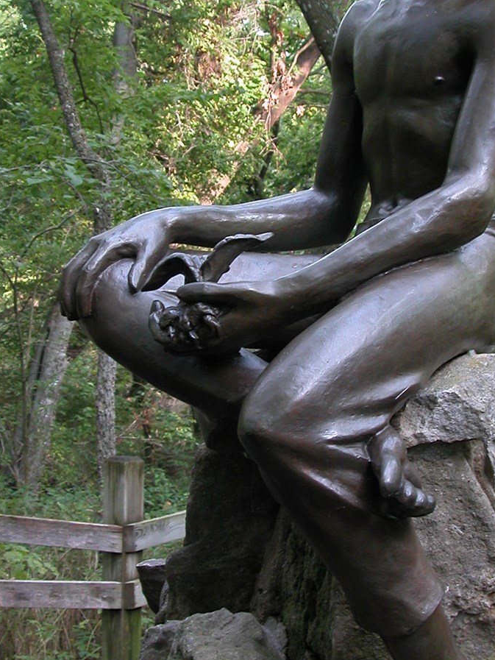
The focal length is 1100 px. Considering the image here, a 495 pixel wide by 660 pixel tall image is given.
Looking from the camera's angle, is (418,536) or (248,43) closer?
(418,536)

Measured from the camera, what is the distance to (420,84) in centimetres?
233

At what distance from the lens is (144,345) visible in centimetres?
227

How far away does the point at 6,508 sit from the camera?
7.85 m

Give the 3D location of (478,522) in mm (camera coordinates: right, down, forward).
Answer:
(448, 372, 2147)

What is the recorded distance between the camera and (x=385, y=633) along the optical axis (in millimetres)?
1968

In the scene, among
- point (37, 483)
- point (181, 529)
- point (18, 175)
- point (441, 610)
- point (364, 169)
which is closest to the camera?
point (441, 610)

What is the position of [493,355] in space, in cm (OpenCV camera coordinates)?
(50, 5, 225)

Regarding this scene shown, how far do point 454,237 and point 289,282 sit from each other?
33cm

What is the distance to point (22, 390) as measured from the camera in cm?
938

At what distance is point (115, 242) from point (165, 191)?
4.39 metres

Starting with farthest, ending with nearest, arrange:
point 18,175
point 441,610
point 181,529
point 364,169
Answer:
point 18,175
point 181,529
point 364,169
point 441,610

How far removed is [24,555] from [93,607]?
33.7 inches

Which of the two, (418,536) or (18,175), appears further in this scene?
(18,175)

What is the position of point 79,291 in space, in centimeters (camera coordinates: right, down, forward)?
(-35, -8, 228)

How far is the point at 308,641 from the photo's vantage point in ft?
7.58

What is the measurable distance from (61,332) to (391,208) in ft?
23.0

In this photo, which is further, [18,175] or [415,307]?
[18,175]

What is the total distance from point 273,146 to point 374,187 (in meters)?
8.05

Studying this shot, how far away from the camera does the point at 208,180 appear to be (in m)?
9.99

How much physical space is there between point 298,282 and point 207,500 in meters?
0.85

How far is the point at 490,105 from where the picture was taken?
7.05 feet

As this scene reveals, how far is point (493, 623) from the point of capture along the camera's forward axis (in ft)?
7.23
